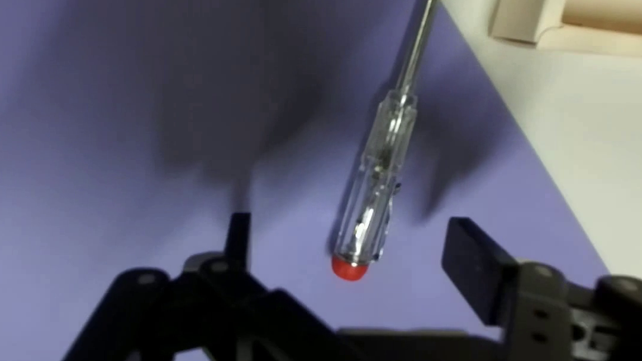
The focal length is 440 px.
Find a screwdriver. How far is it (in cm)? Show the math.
Position in the image: (376, 184)
Opposite edges: (375, 118), (412, 129)
Size in pixels = sqrt((412 - 375)^2 + (129 - 118)^2) = 39 px
Physical size: about 1.4 cm
Depth = focal length * physical size / size in pixels = 440 * 1.4 / 39 = 15.8 cm
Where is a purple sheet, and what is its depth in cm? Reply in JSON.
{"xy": [124, 104], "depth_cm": 15.6}
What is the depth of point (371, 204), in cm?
17.1
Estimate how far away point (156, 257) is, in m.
0.180
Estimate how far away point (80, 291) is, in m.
0.183
